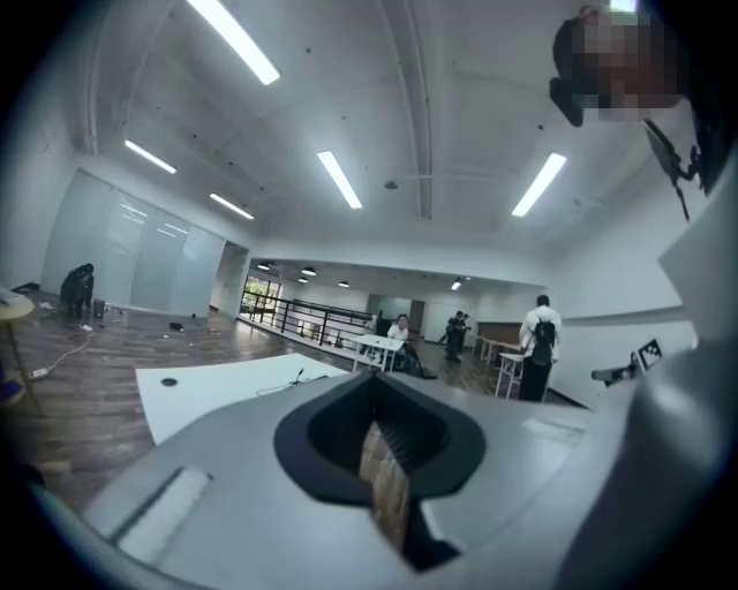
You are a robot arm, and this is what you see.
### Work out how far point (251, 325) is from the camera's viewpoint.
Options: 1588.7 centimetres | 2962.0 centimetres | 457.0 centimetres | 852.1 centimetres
457.0 centimetres

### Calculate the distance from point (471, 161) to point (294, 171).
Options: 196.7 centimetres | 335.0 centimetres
335.0 centimetres

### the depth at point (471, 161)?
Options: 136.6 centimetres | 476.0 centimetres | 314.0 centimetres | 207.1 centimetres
207.1 centimetres

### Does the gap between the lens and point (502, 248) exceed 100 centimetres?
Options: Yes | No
Yes

